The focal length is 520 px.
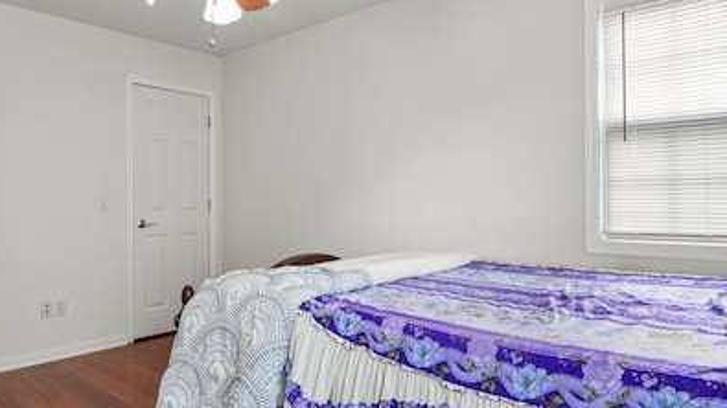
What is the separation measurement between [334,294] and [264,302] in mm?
274

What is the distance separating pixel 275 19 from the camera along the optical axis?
12.7 ft

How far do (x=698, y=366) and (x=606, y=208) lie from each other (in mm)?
1644

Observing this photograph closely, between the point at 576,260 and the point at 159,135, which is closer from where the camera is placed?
the point at 576,260

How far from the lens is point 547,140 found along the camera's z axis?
2903 millimetres

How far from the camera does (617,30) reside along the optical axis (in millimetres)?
2731

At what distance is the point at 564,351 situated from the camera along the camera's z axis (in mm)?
1361

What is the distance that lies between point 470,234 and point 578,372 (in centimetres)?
190

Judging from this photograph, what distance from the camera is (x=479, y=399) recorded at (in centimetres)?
144

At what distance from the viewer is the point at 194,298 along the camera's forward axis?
204 cm

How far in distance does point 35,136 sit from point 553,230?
3467 millimetres

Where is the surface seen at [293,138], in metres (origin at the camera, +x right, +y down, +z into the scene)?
(-0.58, -0.53, 4.20)

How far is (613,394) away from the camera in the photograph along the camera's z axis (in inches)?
49.2

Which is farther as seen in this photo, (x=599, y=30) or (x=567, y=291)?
(x=599, y=30)

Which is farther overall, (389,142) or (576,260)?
(389,142)

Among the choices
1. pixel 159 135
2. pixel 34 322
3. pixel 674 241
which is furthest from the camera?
pixel 159 135

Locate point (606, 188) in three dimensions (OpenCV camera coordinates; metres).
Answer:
(1.23, -0.08, 2.75)

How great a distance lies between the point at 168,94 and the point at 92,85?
0.65m

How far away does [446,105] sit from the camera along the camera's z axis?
329 centimetres

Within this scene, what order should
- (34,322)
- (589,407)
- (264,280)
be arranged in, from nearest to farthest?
(589,407)
(264,280)
(34,322)

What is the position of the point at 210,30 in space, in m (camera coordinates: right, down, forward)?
(-1.20, -1.36, 4.02)

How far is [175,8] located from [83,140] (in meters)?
1.22

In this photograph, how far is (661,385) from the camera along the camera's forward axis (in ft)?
3.97
